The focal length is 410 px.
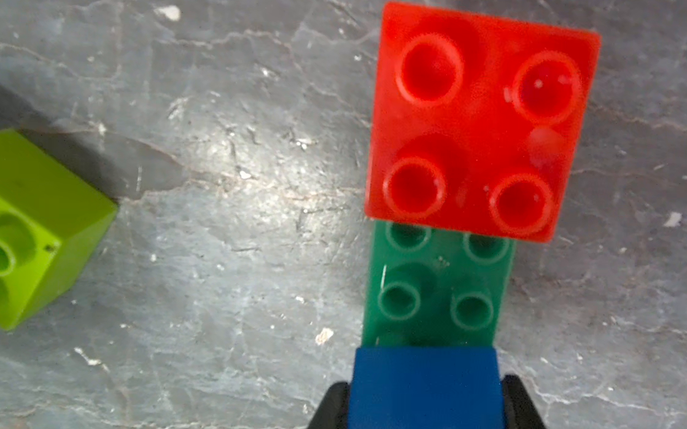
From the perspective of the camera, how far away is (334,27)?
3.76 inches

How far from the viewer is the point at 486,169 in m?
0.068

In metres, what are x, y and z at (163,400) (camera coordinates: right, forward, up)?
(-0.055, 0.150, -0.055)

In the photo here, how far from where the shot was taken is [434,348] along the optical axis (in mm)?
95

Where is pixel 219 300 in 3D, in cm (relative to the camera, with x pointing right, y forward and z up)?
(-3.4, 13.1, -2.3)

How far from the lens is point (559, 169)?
6.4 cm

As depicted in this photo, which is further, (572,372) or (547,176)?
(572,372)

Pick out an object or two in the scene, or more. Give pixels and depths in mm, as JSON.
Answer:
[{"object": "small blue square plastic brick", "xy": [425, 410], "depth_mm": 86}, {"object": "long dark green studded bar", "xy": [439, 289], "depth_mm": 93}, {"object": "red square brick", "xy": [478, 116], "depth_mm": 65}]

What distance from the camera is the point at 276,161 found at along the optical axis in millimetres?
111

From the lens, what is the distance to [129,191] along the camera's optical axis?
0.123m

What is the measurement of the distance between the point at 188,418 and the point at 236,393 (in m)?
0.020

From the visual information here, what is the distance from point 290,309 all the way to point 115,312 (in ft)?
0.174

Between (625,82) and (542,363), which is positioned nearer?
(625,82)

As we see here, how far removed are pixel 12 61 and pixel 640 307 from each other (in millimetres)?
174

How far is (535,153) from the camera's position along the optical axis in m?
0.064

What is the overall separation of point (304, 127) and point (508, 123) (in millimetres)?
56

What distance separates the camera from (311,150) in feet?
0.354

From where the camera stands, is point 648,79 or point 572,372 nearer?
point 648,79
